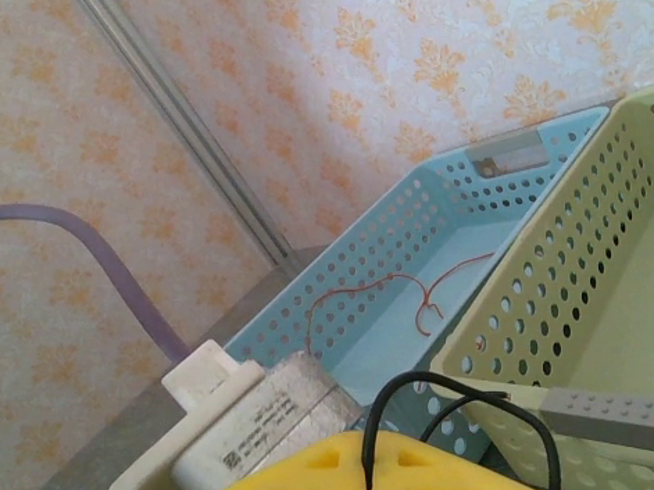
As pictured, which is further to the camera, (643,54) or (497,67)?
(497,67)

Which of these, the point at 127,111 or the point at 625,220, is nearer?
the point at 625,220

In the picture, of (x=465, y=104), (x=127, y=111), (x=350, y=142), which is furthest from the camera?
(x=127, y=111)

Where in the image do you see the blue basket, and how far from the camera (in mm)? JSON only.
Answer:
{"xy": [379, 245], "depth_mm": 507}

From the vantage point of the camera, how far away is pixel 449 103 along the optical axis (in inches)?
19.83

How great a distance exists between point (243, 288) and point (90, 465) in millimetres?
325

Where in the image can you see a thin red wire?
[360, 289]

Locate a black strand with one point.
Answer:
(385, 393)

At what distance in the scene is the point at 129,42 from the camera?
767 millimetres

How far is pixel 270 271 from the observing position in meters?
0.88

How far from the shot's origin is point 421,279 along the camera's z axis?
0.51 metres

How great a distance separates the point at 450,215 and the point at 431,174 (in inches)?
1.90

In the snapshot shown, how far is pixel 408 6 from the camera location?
46.9 cm

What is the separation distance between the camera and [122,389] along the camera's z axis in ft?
2.40

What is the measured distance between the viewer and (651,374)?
267 millimetres

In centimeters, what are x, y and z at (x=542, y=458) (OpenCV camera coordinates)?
(9.5, 9.4, 22.9)

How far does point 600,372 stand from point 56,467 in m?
0.65

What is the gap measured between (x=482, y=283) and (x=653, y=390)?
100 millimetres

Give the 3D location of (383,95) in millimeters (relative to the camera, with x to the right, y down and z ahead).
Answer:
(58, -152, 550)

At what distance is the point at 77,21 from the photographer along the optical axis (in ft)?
2.45
